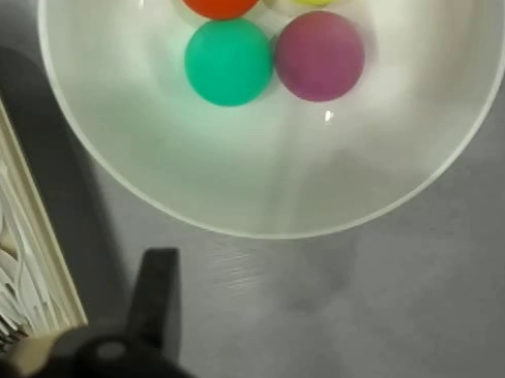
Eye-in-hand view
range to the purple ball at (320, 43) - 32.3 cm
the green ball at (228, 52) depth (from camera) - 32.7 cm
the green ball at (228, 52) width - 3.8 cm
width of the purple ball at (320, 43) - 3.9 cm
